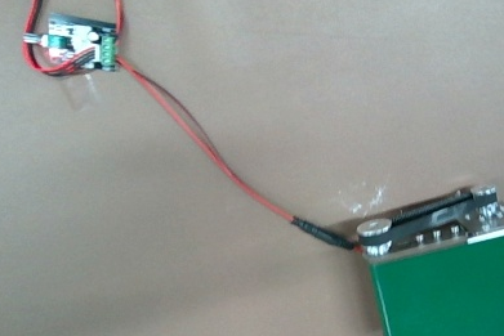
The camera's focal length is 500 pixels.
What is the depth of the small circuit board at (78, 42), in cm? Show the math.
Real span ~ 5.3 cm
Edges: (44, 36), (117, 49)
Span in pixels = sqrt((117 - 44)**2 + (49 - 36)**2) = 74 px
Distance from the camera = focal length * real span / span in pixels = 500 * 5.3 / 74 = 35.8 cm
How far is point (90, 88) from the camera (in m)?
0.40
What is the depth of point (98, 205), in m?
0.43
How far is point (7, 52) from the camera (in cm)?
38.2
